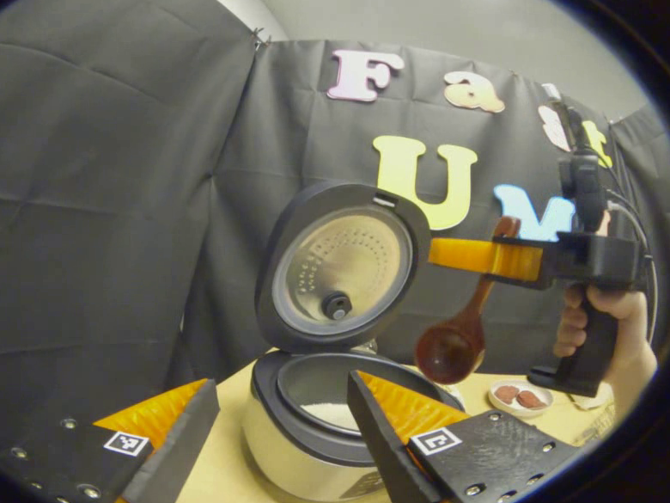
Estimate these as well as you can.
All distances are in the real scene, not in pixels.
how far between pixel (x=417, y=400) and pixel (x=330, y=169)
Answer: around 0.909 m
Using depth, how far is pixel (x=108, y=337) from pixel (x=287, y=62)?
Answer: around 1.399 m
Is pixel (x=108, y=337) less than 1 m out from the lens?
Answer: yep
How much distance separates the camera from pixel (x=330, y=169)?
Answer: around 0.925 m
